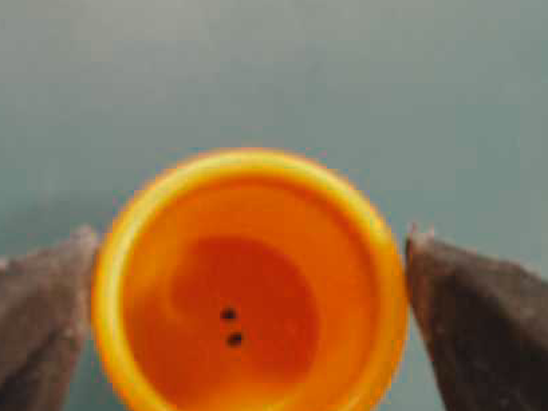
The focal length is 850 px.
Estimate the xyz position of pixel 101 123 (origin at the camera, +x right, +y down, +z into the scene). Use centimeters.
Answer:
(-4.7, -2.2, 23.1)

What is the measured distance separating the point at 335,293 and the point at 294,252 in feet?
0.059

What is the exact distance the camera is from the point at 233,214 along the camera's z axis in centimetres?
19.7

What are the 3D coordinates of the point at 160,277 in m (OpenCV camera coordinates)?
(-0.028, 0.018, 0.210)

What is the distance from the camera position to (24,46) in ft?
0.764

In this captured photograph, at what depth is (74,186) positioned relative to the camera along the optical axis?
0.225 meters

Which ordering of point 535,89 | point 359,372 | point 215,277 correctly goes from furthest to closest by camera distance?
point 535,89, point 215,277, point 359,372

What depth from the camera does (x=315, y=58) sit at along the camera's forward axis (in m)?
0.246

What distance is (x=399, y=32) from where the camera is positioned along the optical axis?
253 mm

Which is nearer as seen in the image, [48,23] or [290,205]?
[290,205]

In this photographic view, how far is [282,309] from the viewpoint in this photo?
0.708 ft

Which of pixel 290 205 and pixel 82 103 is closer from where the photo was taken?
pixel 290 205

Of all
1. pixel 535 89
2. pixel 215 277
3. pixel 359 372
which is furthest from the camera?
pixel 535 89

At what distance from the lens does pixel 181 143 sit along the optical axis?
23.3 cm

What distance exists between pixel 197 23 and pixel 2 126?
6.2cm

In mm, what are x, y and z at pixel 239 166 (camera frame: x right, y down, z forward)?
(-7, -7, 163)

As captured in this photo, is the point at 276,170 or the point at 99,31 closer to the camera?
the point at 276,170

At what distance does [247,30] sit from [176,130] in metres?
0.037

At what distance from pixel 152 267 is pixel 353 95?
0.261 feet

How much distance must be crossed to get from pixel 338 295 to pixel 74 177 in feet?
0.259

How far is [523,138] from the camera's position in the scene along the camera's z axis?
250 millimetres

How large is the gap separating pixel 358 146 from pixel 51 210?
0.086 metres

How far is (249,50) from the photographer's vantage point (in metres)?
0.244
